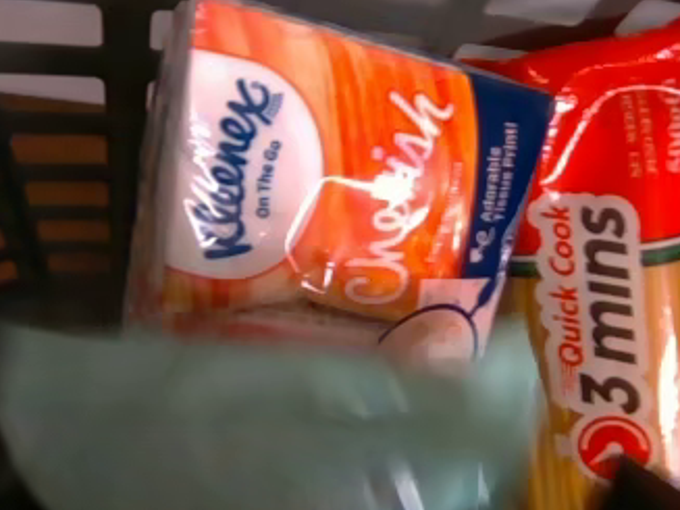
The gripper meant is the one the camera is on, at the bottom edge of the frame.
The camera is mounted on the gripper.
Q1. Tell me how much farther the gripper must advance to line up with the pasta packet at (656, 265). Use millimeters.
A1. 74

Q2. How far sideways must you move the gripper to be aligned with the pasta packet at (656, 265), in millimeters? Positive means left.
A2. -71

